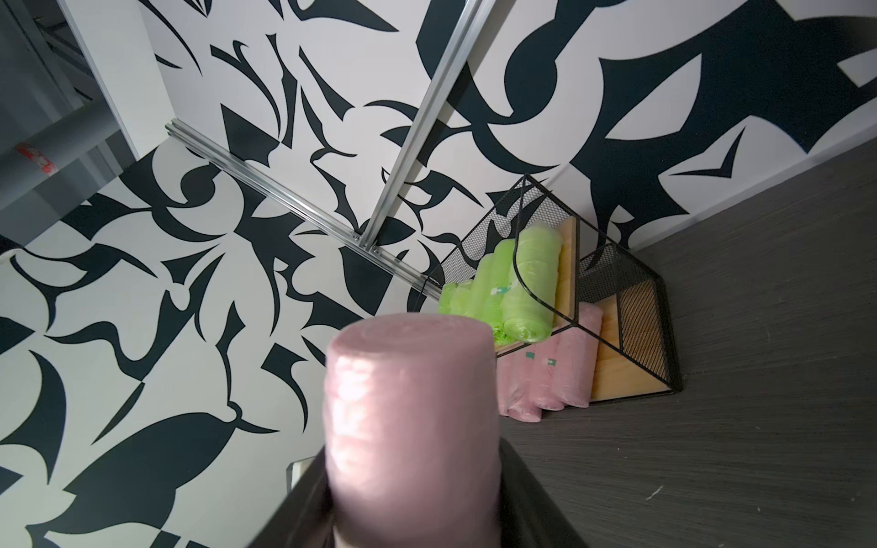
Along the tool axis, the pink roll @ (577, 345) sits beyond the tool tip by 0.30 m.
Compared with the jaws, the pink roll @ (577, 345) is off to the right.
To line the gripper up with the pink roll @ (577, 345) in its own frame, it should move 0.22 m to the right and 0.19 m down.
